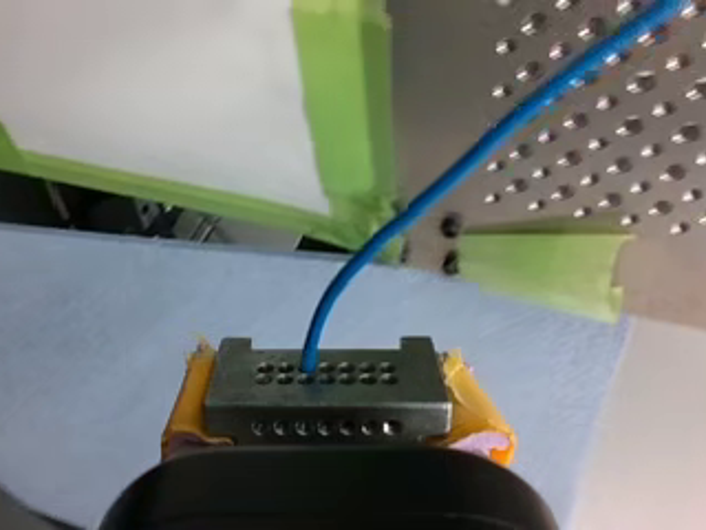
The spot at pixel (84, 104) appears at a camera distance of 0.398 m.
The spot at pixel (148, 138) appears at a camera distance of 0.398 m.
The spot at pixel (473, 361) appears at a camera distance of 0.447 m.
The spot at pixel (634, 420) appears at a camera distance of 0.511 m.
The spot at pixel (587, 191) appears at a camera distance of 0.308 m.
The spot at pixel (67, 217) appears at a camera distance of 0.828 m.
